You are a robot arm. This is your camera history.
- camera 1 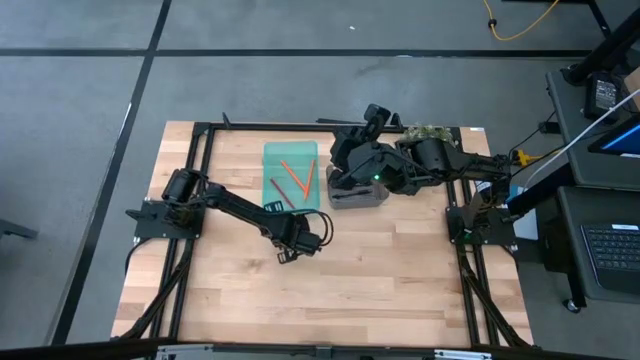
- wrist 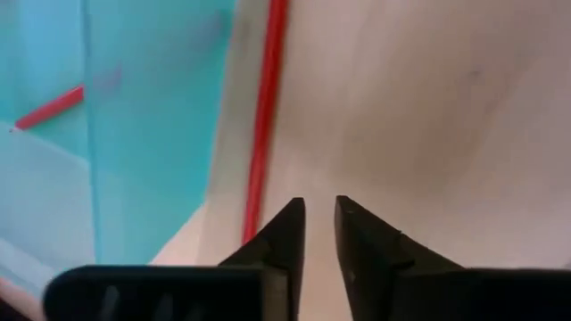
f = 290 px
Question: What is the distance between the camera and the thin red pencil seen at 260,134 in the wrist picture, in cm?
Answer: 13.0

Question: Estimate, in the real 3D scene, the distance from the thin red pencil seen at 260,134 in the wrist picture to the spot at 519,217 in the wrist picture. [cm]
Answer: 10.6

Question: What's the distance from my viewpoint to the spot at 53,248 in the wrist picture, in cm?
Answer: 23.0

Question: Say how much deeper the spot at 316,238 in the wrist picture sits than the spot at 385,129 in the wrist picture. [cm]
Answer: 2.8

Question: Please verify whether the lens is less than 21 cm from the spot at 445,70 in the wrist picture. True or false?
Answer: True.

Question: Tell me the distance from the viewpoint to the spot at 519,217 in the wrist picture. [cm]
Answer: 10.5

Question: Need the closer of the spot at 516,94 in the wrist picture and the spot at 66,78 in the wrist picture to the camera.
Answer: spot at 516,94 in the wrist picture

